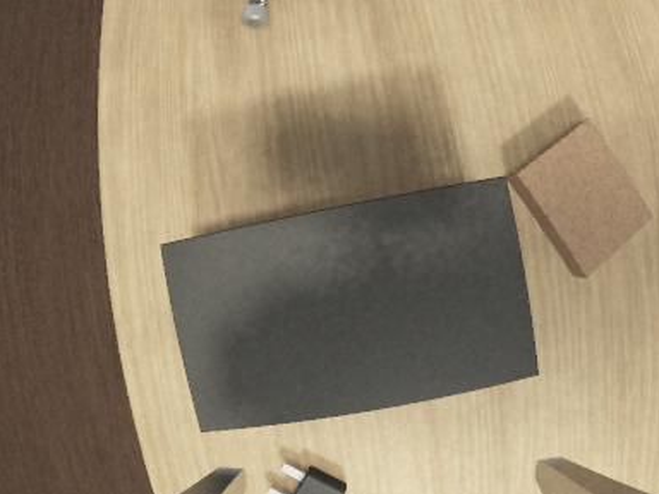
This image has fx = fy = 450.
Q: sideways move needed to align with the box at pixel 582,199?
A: 0.126 m right to line up with the box at pixel 582,199.
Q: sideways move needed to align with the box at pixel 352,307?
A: 0.011 m left to line up with the box at pixel 352,307.
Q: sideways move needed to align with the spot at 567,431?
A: 0.134 m right to line up with the spot at 567,431.
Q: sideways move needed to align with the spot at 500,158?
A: 0.081 m right to line up with the spot at 500,158.
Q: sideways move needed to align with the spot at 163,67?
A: 0.144 m left to line up with the spot at 163,67.
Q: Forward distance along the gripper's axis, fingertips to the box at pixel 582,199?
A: Still 0.138 m.
